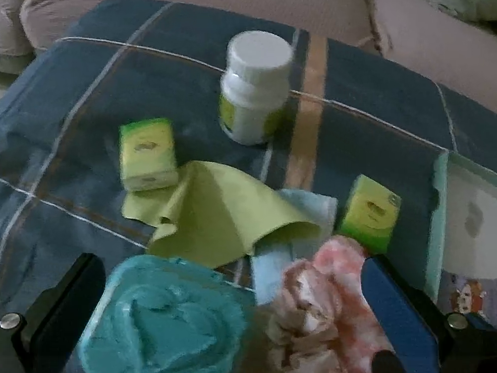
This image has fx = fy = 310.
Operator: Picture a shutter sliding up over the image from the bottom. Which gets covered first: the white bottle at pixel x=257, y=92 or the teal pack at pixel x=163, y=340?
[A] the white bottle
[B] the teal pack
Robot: [B] the teal pack
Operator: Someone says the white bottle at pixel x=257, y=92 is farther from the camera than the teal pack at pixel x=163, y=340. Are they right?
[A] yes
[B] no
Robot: [A] yes
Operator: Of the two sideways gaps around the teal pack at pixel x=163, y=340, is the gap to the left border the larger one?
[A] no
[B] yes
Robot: [A] no
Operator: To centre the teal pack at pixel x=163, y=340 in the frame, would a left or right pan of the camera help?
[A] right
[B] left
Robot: [B] left
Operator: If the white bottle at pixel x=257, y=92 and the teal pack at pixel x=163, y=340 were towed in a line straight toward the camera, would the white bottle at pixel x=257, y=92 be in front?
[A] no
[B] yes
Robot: [A] no
